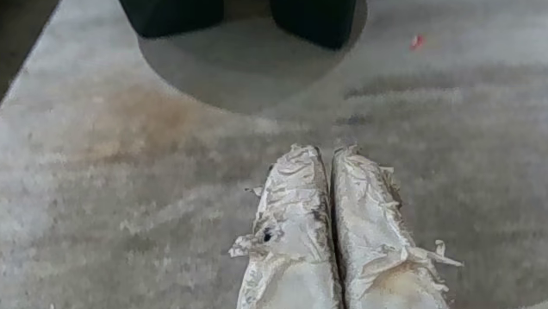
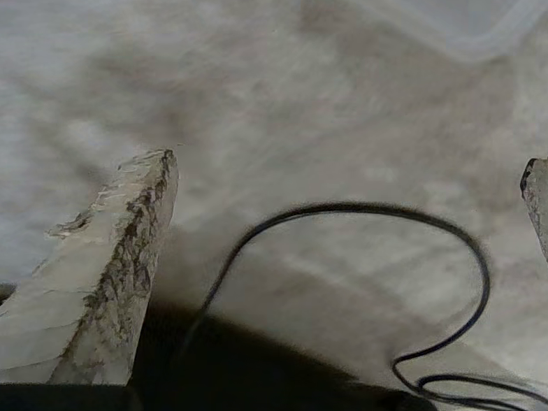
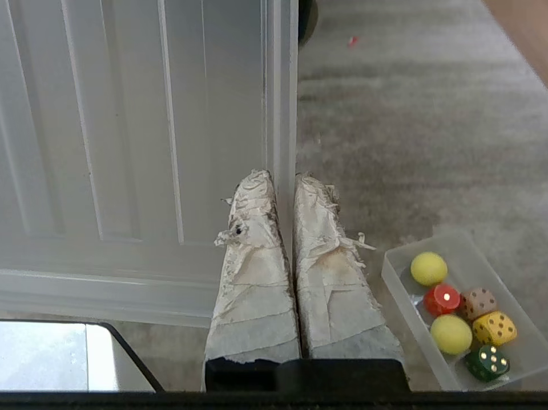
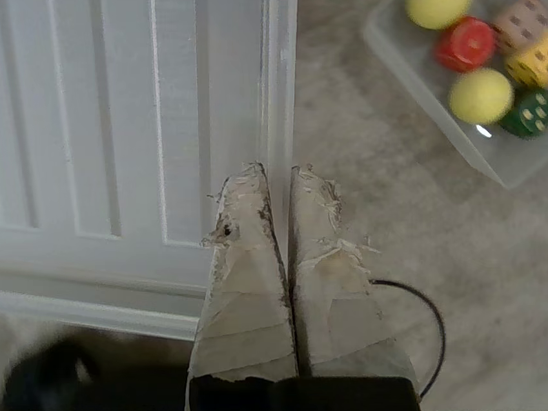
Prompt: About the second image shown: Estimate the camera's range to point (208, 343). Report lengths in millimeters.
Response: 509

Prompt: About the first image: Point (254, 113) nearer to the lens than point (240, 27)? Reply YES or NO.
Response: YES.

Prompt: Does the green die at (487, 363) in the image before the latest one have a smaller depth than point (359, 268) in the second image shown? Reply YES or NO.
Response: NO.

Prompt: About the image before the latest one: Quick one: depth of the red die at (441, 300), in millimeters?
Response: 686

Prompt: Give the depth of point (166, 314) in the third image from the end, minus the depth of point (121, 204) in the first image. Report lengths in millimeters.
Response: -516

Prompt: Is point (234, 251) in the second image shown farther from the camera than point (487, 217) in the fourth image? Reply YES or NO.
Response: NO.

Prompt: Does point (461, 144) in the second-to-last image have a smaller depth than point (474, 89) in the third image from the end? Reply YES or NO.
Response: NO.

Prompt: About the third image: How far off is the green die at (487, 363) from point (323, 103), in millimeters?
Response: 744

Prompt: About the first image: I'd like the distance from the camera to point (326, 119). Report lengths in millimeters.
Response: 1168

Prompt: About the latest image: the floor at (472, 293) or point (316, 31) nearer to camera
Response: point (316, 31)

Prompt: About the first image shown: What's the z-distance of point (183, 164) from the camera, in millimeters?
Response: 1099

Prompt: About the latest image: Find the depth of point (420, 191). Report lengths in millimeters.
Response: 580

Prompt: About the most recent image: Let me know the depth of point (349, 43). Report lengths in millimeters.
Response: 527

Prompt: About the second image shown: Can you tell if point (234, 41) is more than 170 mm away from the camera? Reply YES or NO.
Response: YES.

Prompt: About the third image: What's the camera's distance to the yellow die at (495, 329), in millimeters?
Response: 657

